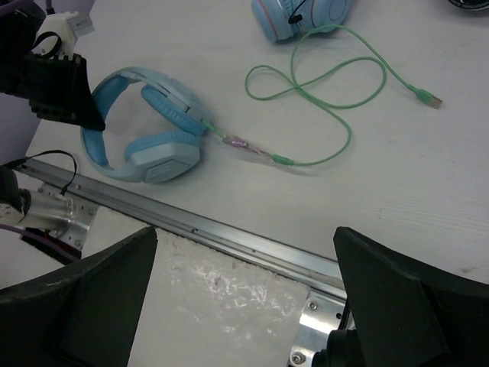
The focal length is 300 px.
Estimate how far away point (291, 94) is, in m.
0.44
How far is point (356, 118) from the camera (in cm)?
39.2
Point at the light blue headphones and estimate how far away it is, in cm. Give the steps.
Location: (283, 18)
Edges: (258, 21), (342, 21)
Span in pixels = 342 - 258 = 84 px
Real span: about 11.9 cm
Depth = focal length * real span / span in pixels = 300 * 11.9 / 84 = 42.5 cm
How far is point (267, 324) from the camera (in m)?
0.36
